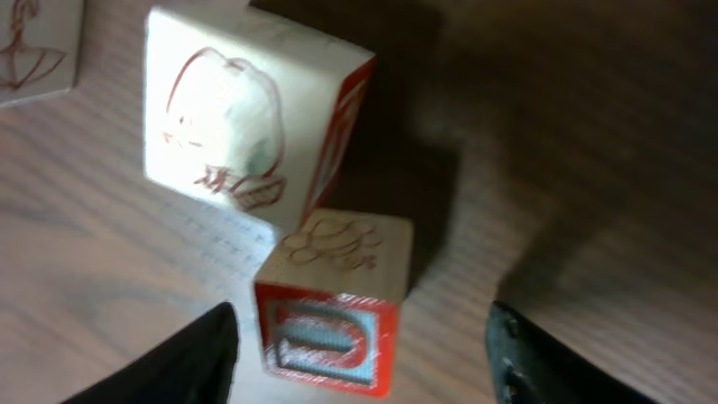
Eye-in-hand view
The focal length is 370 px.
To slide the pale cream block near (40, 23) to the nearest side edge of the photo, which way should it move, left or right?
left

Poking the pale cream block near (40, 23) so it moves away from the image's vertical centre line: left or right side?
right

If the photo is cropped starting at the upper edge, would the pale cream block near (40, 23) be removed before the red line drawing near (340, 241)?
yes

